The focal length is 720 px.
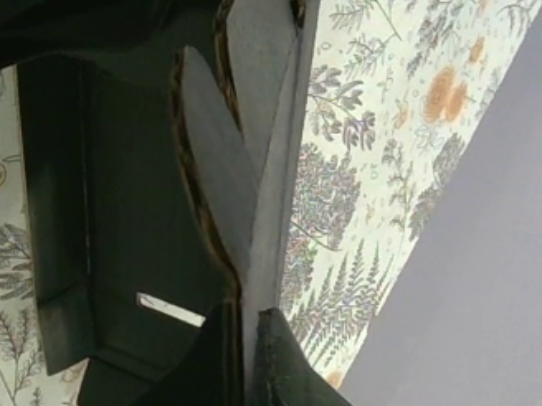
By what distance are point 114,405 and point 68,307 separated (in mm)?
45

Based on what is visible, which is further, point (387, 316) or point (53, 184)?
point (387, 316)

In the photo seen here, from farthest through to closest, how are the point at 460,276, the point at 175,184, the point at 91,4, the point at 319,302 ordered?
the point at 460,276 → the point at 319,302 → the point at 175,184 → the point at 91,4

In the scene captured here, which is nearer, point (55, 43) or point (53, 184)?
point (55, 43)

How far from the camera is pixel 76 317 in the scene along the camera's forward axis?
0.257m

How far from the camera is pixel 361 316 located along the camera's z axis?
0.542 metres

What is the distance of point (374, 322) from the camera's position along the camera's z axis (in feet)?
2.056

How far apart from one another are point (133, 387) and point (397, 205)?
11.50 inches

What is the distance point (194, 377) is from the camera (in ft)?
0.334

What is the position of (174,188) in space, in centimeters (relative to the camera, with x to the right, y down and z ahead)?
(-3.0, -0.4, 21.9)

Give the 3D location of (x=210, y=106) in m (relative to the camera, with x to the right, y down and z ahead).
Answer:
(-0.010, -0.015, 0.113)

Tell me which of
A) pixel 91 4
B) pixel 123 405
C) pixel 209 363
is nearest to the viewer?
pixel 209 363

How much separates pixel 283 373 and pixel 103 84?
0.137 meters

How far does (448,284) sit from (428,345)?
5.5 cm

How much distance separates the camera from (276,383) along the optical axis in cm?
9.9

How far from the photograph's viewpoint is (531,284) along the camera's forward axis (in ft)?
1.952

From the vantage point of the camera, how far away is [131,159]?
22.2 cm

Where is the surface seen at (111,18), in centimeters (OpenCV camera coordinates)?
(-3.1, -3.6, 14.1)

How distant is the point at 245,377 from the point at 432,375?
0.536 meters

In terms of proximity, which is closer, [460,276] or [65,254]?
[65,254]

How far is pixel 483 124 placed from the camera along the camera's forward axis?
0.645 metres

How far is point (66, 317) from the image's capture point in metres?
0.254

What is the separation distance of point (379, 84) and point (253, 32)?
279 mm
